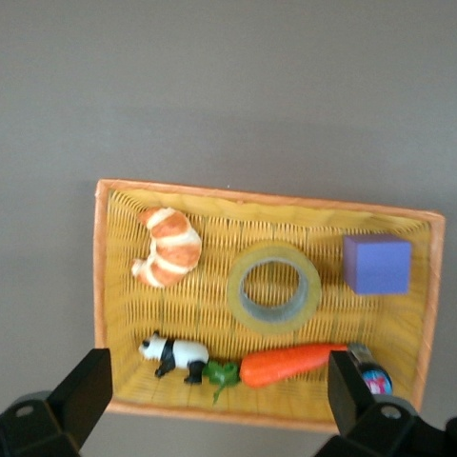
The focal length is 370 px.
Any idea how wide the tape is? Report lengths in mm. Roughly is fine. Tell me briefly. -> The tape is approximately 111 mm in width.
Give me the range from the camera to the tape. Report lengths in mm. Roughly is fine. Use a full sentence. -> The image puts the tape at a depth of 454 mm.
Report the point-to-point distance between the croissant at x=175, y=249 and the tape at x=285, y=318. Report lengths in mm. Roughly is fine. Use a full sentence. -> Between the croissant at x=175, y=249 and the tape at x=285, y=318, the distance is 158 mm.
